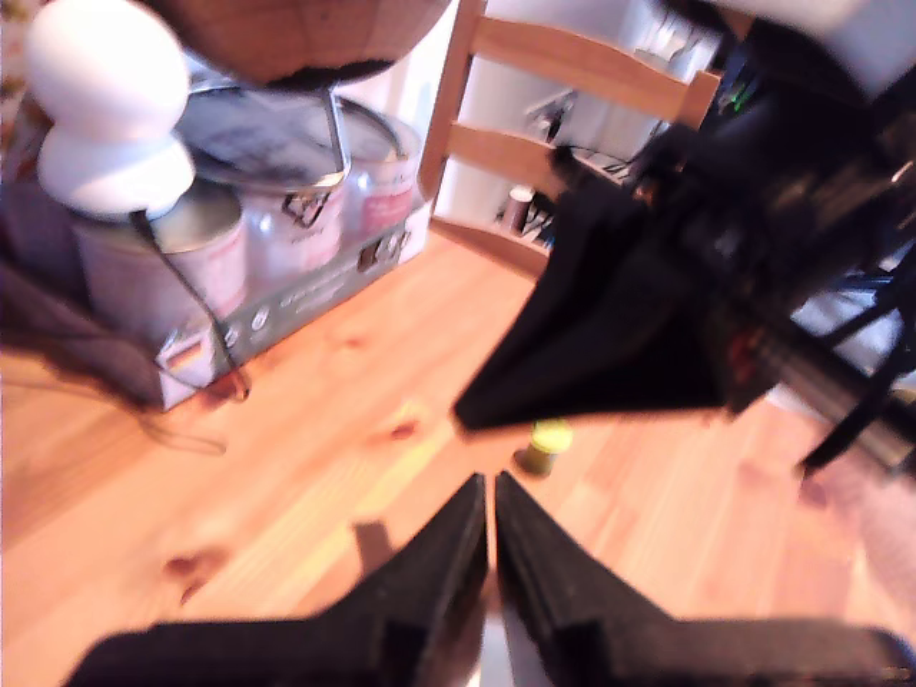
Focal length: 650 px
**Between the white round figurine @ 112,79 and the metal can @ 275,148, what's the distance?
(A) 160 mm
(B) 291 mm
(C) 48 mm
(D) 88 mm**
A

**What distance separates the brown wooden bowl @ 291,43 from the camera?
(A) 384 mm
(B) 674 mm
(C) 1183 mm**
A

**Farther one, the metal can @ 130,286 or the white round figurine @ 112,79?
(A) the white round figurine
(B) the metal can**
B

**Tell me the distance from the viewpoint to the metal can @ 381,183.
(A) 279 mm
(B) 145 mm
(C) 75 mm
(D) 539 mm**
D

